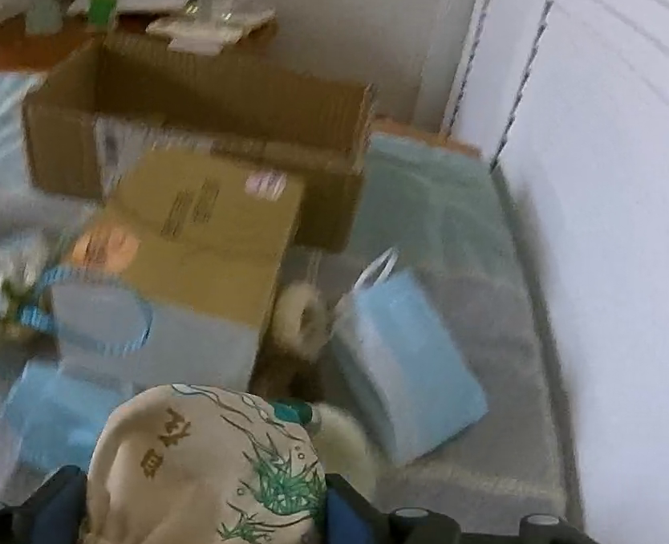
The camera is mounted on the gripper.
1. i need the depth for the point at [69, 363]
26.2 centimeters
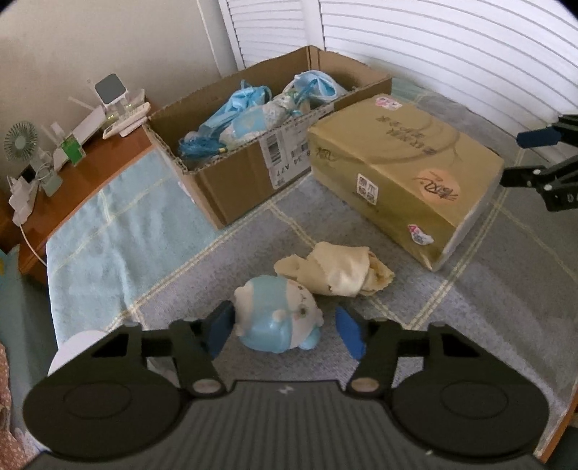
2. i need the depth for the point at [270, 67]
27.6 centimeters
